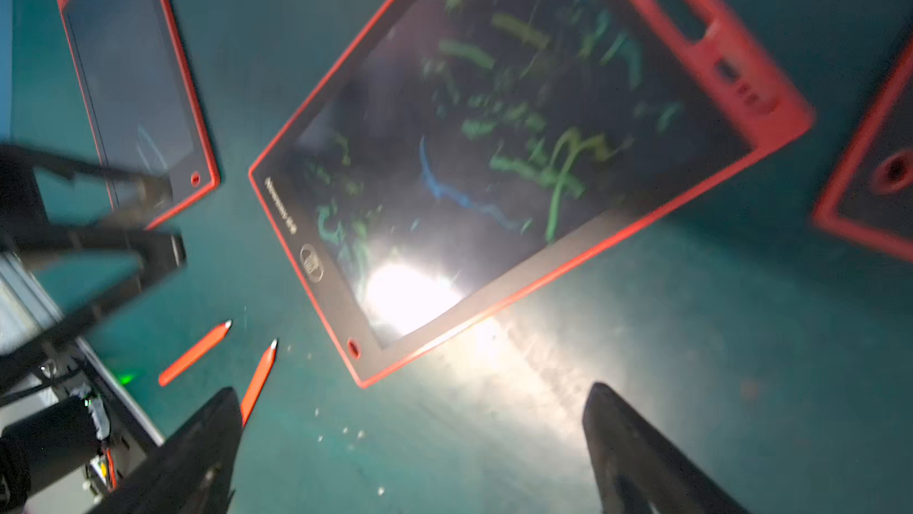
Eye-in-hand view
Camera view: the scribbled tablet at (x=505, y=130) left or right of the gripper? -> right
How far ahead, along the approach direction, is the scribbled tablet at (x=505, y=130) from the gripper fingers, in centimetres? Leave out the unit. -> 10.0
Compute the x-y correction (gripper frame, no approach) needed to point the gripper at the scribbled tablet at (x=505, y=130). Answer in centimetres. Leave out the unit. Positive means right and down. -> [3.9, -4.1]
